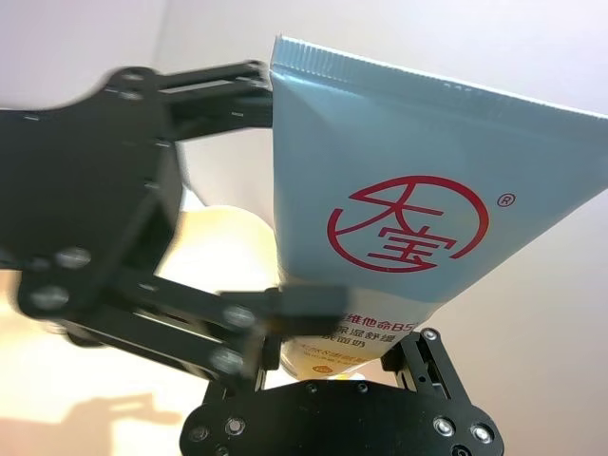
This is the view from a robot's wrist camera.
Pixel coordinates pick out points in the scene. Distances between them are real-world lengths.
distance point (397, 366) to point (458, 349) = 10 in.
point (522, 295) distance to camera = 13 in.
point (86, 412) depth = 13 in.
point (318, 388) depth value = 5 in.
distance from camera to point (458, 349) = 14 in.
